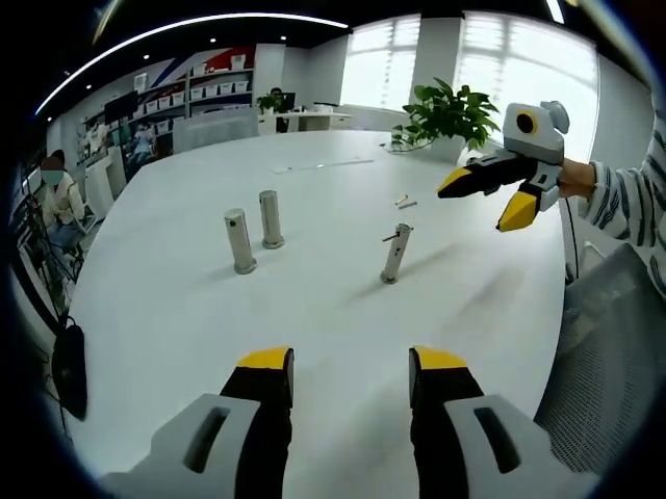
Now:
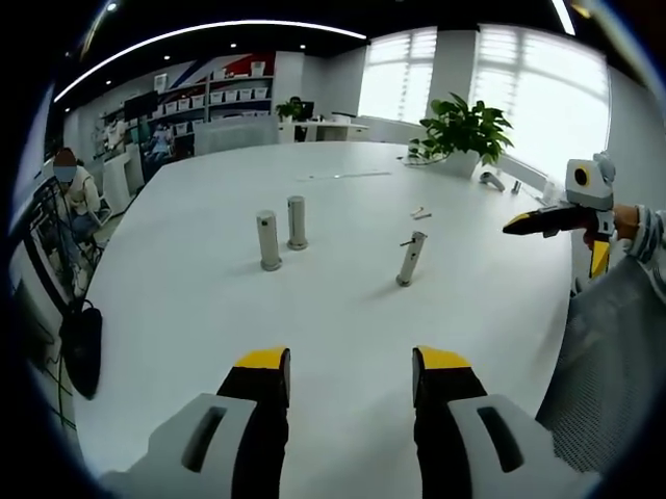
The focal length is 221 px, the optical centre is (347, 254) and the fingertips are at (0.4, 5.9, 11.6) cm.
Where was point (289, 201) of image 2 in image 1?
[261, 196]
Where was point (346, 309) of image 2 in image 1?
[327, 312]
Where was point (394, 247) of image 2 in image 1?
[377, 242]
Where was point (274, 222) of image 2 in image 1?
[243, 222]
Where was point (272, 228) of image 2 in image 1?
[242, 228]
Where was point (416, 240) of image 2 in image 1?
[401, 233]
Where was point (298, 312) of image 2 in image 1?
[275, 318]
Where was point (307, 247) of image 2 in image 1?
[283, 245]
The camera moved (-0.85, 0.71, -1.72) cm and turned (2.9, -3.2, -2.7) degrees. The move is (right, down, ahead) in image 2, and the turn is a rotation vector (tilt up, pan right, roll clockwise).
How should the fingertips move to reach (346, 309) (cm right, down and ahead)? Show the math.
Match in image 1: (327, 312)
Lens distortion: small
With the camera's turn undone = (327, 312) rotated by (-2.9, 3.2, 2.7) degrees = (336, 323)
Parallax in y = 323 - 309 = 14 px
Pixels from centre = 323 - 254 = 69 px
Depth = (focal length × move down - pixels from centre × move ahead) / parallax = (221 × 0.71 - 69 × (-1.72)) / 14 = (156.91 - (-118.68)) / 14 = 275.59 / 14 = 19.7 cm
Right of the camera = (x - centre x) × depth / focal length = (346 - 347) × 19.7 / 221 = -0.1 cm
Down from the camera = (y - centre y) × depth / focal length = (309 - 254) × 19.7 / 221 = 4.9 cm
Offset = (right, down, depth) - fingertips = (-0.1, 4.9, 19.7) - (0.4, 5.9, 11.6) = (-0.5, -1.0, 8.1) cm
If I closed now, would that point be between the fingertips? no
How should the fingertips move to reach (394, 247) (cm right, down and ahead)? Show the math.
Match in image 1: (377, 242)
Lens distortion: small
With the camera's turn undone = (377, 242) rotated by (-2.9, 3.2, 2.7) degrees = (390, 255)
Parallax in y = 255 - 247 = 8 px, too small to triangulate
Estimated depth ≈ 30.0 cm
Right of the camera = (x - centre x) × depth / focal length = (394 - 347) × 30.0 / 221 = 6.4 cm
Down from the camera = (y - centre y) × depth / focal length = (247 - 254) × 30.0 / 221 = -1.0 cm
Offset = (right, down, depth) - fingertips = (6.4, -1.0, 30.0) - (0.4, 5.9, 11.6) = (6.0, -6.9, 18.4) cm
If I closed now, would that point be between the fingertips? no
